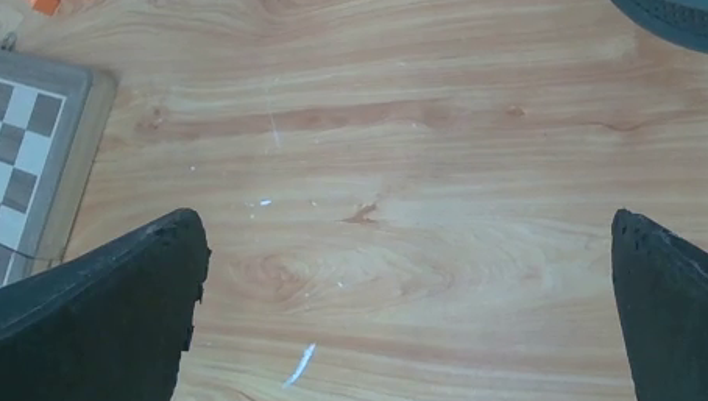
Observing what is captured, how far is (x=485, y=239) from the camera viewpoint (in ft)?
1.220

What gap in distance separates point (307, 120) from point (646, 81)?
0.212 m

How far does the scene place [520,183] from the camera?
1.198ft

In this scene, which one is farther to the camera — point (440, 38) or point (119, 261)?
point (440, 38)

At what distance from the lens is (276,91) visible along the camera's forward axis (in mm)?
457

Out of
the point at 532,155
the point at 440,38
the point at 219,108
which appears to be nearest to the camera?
the point at 532,155

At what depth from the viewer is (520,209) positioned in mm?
364

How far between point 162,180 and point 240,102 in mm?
83

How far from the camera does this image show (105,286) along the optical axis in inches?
4.37

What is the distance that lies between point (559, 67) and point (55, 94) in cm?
38.1

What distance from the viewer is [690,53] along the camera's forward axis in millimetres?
326

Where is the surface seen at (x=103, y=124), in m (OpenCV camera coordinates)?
(-0.191, -0.060, 0.535)

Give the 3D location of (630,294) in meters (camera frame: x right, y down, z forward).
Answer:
(0.054, 0.018, 0.127)

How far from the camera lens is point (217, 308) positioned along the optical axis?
460 mm

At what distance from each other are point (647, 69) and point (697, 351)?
27.9 centimetres

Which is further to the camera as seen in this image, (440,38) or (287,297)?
(287,297)

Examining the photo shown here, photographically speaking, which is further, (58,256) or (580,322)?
(58,256)

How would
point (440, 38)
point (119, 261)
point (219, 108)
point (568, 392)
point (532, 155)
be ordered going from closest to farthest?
point (119, 261) < point (568, 392) < point (532, 155) < point (440, 38) < point (219, 108)

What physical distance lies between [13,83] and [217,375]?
29.6 cm

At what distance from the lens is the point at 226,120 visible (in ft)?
1.562

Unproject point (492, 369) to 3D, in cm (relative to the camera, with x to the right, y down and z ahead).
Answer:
(7.5, 9.0, 36.2)

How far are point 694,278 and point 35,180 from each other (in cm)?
51.9

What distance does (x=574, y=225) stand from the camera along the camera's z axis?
348 millimetres
